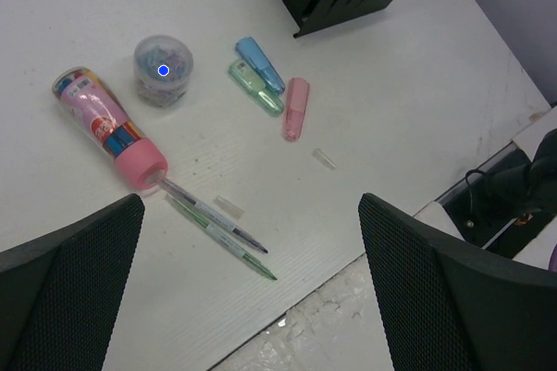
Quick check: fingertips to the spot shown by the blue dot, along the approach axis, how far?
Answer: 23.1 cm
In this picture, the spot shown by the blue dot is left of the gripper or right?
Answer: left
